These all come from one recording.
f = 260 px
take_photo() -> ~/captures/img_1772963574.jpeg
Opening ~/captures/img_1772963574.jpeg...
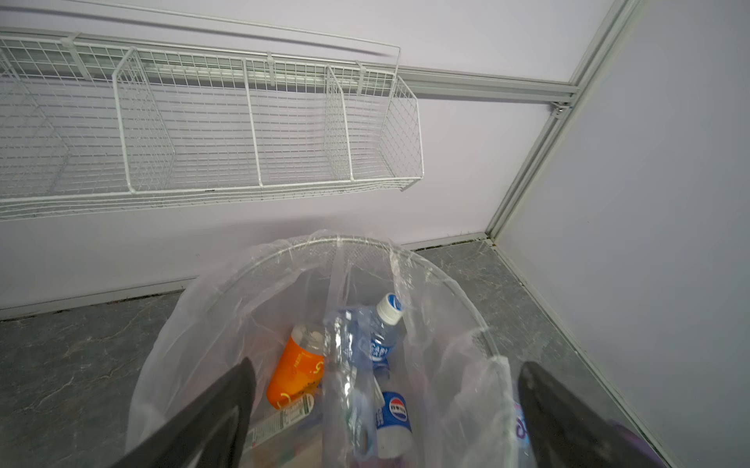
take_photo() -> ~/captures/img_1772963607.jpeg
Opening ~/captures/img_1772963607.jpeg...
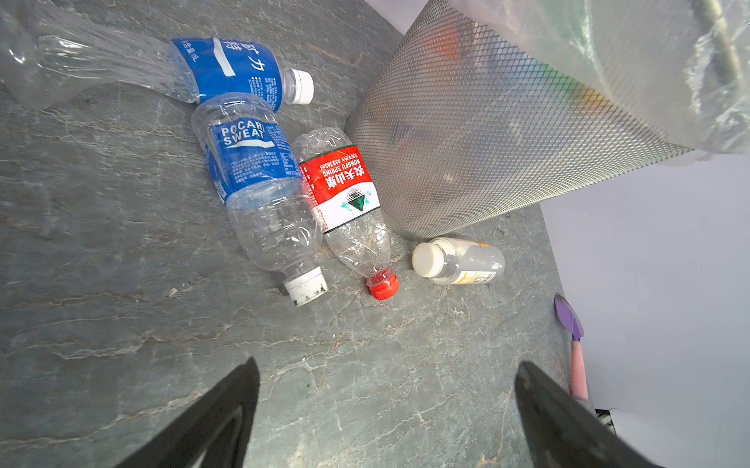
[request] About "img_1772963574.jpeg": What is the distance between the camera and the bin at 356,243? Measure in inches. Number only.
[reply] 12.0
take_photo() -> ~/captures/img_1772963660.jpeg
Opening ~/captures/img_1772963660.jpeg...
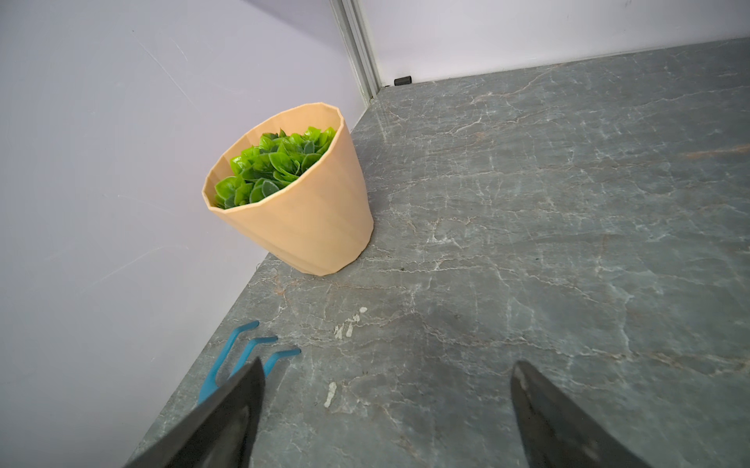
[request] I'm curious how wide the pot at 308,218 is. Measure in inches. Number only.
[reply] 6.4
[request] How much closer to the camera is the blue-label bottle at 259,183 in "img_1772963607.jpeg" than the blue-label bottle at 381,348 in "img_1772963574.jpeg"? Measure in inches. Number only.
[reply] 5.0
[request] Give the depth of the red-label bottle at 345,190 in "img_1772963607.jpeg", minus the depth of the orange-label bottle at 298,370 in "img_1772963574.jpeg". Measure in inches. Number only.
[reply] -2.8
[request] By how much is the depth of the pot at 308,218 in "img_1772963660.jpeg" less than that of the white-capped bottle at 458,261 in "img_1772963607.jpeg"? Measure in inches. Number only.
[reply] 4.5
